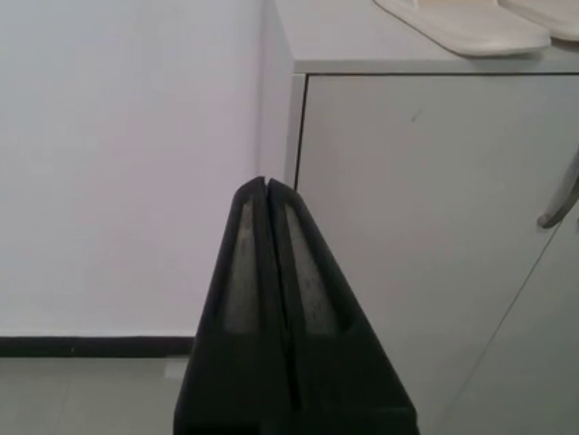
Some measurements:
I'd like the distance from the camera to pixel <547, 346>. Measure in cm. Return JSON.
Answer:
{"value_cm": 50.1}
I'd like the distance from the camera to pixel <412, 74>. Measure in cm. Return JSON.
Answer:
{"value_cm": 30.1}
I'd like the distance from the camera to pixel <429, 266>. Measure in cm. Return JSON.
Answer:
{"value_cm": 41.1}
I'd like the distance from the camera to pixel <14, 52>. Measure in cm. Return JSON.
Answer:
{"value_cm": 47.7}
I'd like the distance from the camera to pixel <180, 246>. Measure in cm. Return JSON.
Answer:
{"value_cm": 66.9}
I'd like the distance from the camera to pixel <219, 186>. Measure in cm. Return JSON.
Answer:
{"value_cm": 61.2}
